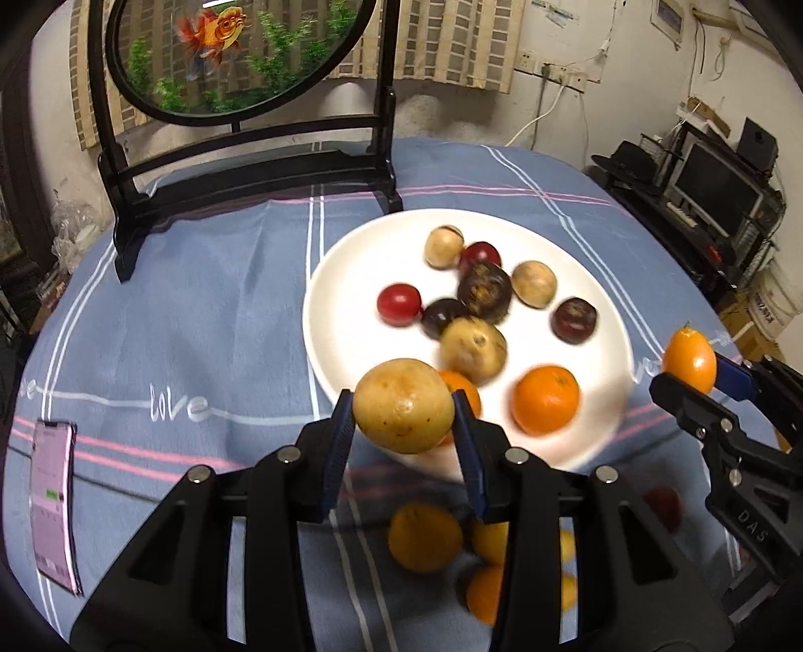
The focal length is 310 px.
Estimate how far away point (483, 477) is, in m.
0.071
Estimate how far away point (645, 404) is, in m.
0.193
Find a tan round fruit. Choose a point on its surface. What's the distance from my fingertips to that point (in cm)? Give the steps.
Where the fingertips would meet: pixel (400, 398), depth ≈ 13.1 cm
Tan round fruit: pixel (403, 403), depth ≈ 9.7 cm
Ahead = object depth − fingertip depth = 9.7 − 13.1 = -3.4 cm
Right of the fingertips ≈ 0.1 cm
Down from the fingertips ≈ -0.7 cm
Total distance = √(ahead² + right² + down²) = √((-3.4)² + 0.1² + (-0.7)²) = 3.5 cm
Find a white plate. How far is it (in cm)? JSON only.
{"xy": [346, 261], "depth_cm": 24.3}
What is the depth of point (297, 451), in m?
0.078
